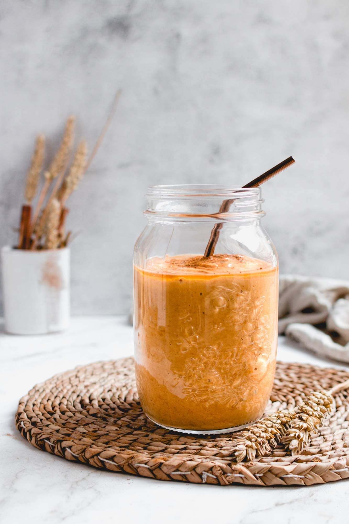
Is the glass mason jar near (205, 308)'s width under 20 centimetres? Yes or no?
Yes.
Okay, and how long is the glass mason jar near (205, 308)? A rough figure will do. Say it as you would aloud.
Eighteen centimetres.
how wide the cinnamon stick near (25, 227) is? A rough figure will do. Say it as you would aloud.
One centimetre.
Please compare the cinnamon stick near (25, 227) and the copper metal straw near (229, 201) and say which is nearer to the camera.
The copper metal straw.
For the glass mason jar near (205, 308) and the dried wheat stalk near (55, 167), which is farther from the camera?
The dried wheat stalk.
